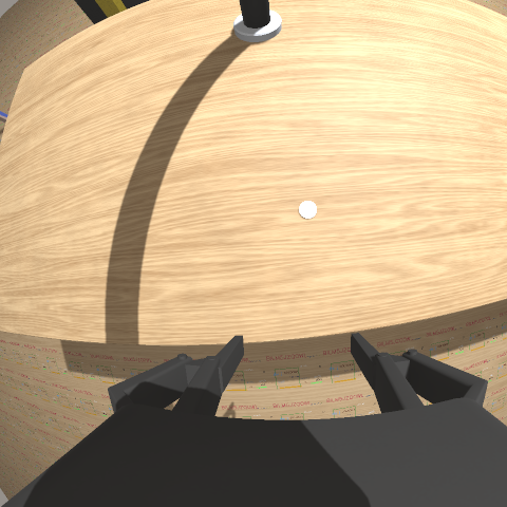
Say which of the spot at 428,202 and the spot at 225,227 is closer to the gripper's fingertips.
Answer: spot at 225,227
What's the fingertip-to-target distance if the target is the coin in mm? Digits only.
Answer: 237
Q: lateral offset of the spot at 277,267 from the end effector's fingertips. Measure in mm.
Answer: left: 26
